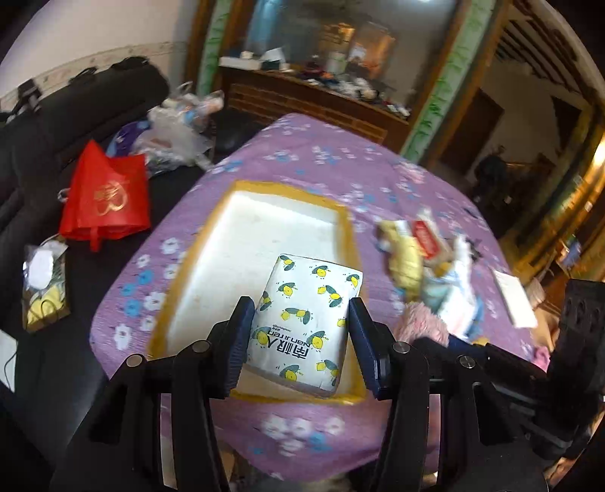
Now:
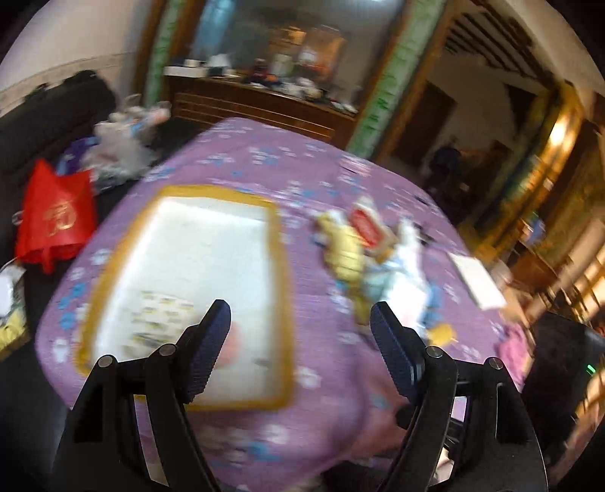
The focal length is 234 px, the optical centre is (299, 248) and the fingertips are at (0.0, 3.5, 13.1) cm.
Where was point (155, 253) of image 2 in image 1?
[226, 246]
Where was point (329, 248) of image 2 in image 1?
[393, 256]
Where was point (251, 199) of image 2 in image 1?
[320, 200]
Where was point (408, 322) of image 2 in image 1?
[456, 333]
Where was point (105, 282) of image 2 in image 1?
[180, 273]
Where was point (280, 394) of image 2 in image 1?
[346, 390]
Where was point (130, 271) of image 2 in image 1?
[202, 264]
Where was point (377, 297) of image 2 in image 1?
[436, 308]
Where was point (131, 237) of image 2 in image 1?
[206, 230]
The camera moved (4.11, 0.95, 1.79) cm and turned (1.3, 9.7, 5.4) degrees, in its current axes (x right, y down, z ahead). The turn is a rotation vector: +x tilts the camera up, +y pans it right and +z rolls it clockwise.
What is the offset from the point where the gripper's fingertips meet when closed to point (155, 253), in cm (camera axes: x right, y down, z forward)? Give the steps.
Match in image 1: (226, 246)
Lens distortion: too large to triangulate
Depth by eye ~ 24.9 cm
Right of the camera ~ -17.8 cm
Down from the camera ~ 0.6 cm
From the fingertips = (right, down, depth) - fingertips = (-17.8, 0.6, 24.9) - (0.0, 3.5, 13.1) = (-17.8, -2.9, 11.8) cm
Would closing now pinch that exact spot? no
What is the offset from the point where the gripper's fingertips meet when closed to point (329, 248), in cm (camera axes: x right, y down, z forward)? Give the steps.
Match in image 1: (393, 256)
Lens distortion: too large to triangulate
Depth by eye ~ 35.0 cm
Right of the camera = (x - centre x) * depth / focal length = (329 - 299) * 35.0 / 234 = 4.5 cm
Down from the camera = (y - centre y) * depth / focal length = (248 - 248) * 35.0 / 234 = 0.0 cm
From the fingertips = (right, down, depth) - fingertips = (4.5, 0.0, 35.0) - (0.0, 3.5, 13.1) = (4.5, -3.5, 21.9) cm
Would closing now pinch that exact spot? no
